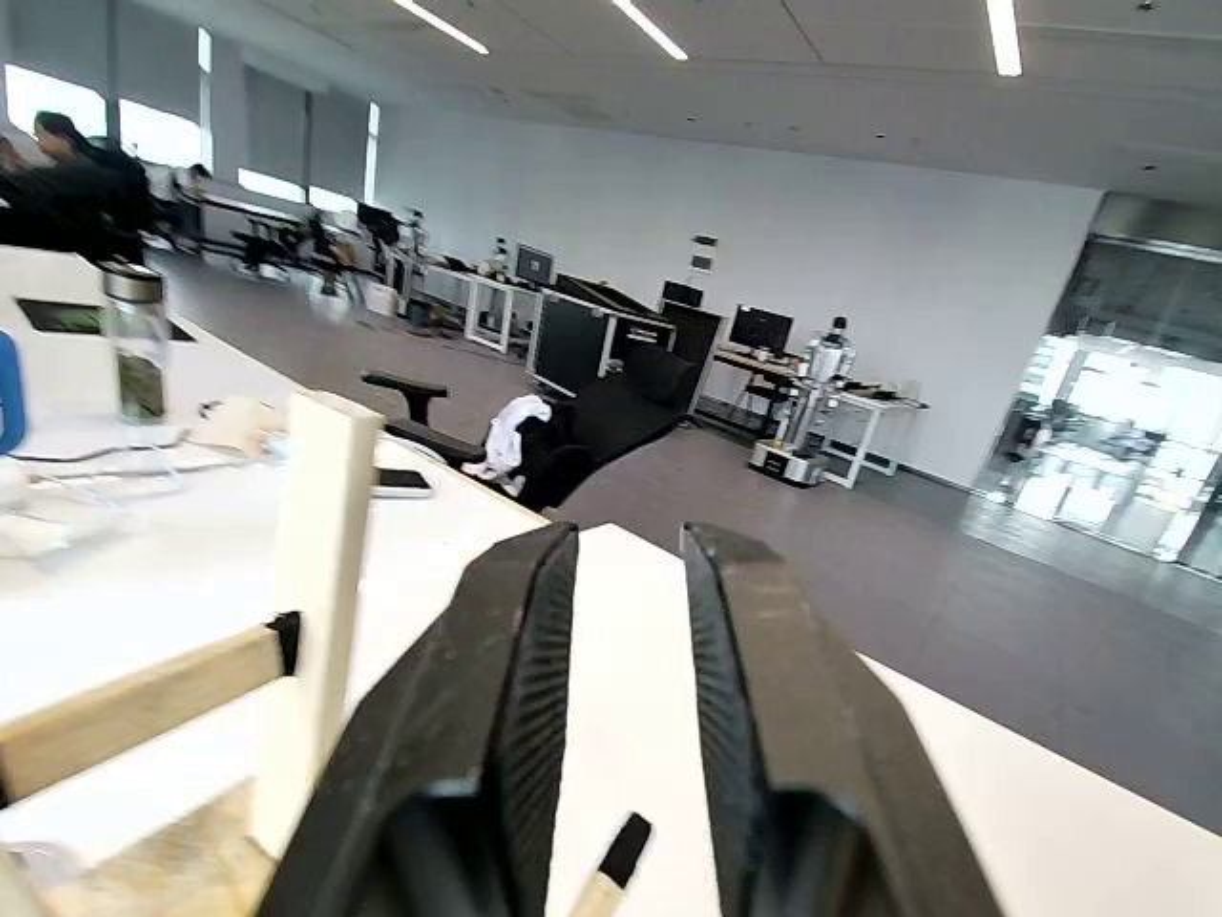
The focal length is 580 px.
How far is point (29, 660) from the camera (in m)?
0.333
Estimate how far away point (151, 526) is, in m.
0.480
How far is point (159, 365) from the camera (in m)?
0.622
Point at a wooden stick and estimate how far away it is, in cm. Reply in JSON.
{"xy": [90, 726], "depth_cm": 16.1}
